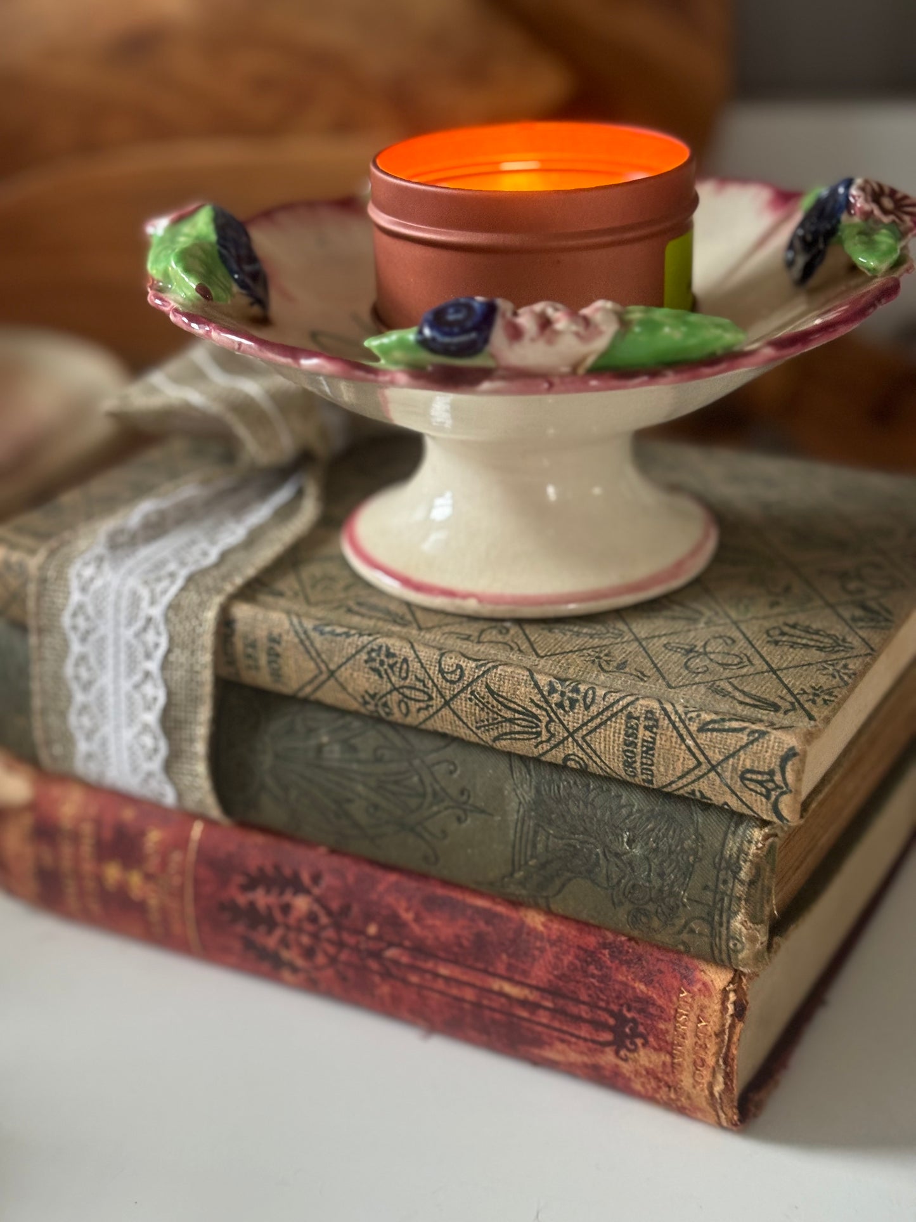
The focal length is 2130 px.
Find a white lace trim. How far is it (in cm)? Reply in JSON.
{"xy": [138, 621], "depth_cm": 52.4}
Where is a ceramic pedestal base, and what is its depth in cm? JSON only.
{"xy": [529, 531], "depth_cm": 50.9}
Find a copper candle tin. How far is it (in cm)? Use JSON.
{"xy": [532, 217], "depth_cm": 46.3}
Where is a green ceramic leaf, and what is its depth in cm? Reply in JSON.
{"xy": [667, 338], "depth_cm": 44.4}
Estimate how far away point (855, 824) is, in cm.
52.8
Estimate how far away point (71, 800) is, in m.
0.549
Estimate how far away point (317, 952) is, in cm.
52.3
